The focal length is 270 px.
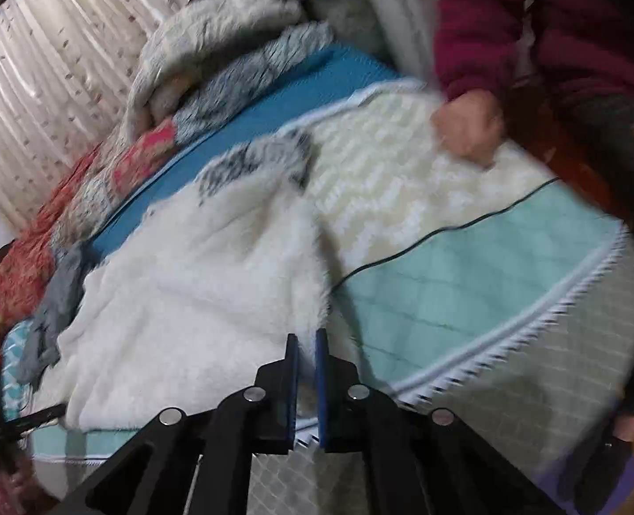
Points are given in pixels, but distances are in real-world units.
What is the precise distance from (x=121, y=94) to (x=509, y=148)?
1.460 meters

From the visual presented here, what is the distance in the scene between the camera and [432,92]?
327 millimetres

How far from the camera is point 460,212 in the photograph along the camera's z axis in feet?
0.597

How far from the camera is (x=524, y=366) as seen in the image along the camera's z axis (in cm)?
11.1

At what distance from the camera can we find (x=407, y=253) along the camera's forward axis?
7.01 inches

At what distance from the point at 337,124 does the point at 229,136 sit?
11.39 inches

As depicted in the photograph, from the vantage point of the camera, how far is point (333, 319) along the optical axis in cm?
16.5

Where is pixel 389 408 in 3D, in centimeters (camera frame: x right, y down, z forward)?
(2.2, 4.5, 7.1)

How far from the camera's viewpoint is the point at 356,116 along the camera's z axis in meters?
0.331

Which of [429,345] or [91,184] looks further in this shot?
[91,184]

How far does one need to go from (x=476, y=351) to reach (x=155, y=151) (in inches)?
29.86

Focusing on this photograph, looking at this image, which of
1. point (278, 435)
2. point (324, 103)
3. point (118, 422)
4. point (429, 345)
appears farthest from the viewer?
point (324, 103)

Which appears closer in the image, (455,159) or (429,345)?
(429,345)

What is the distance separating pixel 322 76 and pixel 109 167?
26.24 inches

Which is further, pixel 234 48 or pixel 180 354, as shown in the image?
pixel 234 48

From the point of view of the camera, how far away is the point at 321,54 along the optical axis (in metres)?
0.512

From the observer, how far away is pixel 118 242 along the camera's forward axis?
0.517 meters

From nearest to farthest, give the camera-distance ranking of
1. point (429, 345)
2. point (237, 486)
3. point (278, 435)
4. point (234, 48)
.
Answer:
point (237, 486), point (278, 435), point (429, 345), point (234, 48)

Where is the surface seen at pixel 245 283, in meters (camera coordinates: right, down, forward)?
(-0.053, 0.019, 0.195)

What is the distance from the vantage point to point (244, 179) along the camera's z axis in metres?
0.257

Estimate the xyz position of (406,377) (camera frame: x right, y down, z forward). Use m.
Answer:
(0.050, 0.066, 0.135)

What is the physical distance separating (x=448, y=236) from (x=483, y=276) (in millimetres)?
39
